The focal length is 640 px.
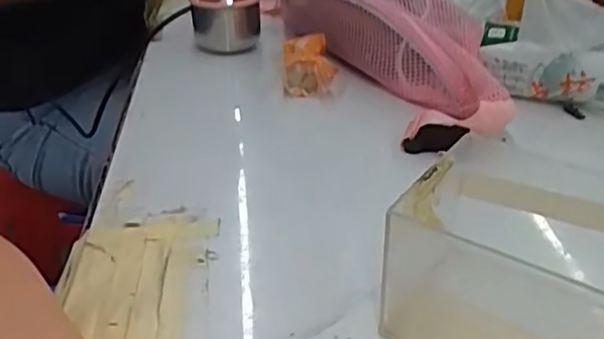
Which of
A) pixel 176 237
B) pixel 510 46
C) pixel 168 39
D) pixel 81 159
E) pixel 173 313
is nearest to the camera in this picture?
pixel 173 313

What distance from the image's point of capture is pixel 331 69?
53.7 cm

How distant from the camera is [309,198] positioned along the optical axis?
0.42m

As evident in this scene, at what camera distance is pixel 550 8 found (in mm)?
497

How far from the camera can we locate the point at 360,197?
42.7cm

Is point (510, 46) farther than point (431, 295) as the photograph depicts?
Yes

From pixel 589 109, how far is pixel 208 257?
0.34 metres

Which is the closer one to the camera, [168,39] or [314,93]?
[314,93]

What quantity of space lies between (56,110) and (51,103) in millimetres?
11

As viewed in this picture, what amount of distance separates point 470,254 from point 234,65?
33.9cm

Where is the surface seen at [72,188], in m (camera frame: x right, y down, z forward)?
(-0.316, 0.027, 0.882)

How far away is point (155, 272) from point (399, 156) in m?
0.20

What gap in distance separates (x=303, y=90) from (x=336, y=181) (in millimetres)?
123

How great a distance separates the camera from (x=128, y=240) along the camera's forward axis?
36.3cm

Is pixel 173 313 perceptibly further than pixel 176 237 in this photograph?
No

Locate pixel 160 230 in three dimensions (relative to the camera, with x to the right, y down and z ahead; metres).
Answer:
(-0.082, 0.036, 0.373)

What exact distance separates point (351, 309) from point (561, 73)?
0.30 meters

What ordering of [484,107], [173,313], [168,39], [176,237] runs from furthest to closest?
[168,39]
[484,107]
[176,237]
[173,313]

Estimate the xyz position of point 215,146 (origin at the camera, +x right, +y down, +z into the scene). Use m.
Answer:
(-0.068, -0.018, 0.500)

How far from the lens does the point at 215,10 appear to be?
578 mm

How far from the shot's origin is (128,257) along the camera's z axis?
351mm

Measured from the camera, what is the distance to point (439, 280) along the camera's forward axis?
0.34 meters

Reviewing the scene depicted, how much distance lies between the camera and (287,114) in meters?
0.51
